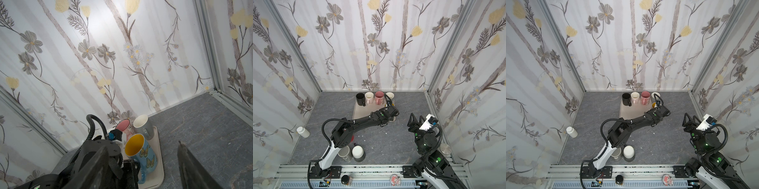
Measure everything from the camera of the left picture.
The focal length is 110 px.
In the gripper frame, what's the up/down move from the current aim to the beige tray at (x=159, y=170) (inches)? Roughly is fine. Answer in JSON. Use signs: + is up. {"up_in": -13}
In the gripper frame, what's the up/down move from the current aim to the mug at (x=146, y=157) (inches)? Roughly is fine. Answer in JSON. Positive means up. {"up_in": -10}
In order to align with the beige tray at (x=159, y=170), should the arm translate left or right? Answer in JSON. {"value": "right"}
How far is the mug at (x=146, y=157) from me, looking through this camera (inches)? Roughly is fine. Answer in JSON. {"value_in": 14}
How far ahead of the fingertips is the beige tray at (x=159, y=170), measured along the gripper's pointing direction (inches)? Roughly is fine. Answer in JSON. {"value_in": 7}
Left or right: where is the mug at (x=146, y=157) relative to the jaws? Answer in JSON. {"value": "right"}
